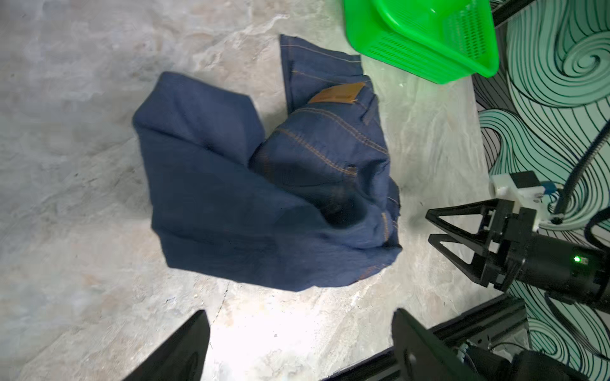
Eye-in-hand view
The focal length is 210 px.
Query: Along the approach direction, how far must the gripper still advance to reach the green perforated basket located at column 403, row 40 (mm)?
Result: 363 millimeters
Query: How far do I shift left or right to line up with the green perforated basket located at column 403, row 40 (mm)?
Result: Right 177 millimeters
Query: Relative to the gripper's current aim, how far over and up or down is the denim located at column 276, row 212 (mm)?
Result: Left 14 millimeters, up 15 millimeters
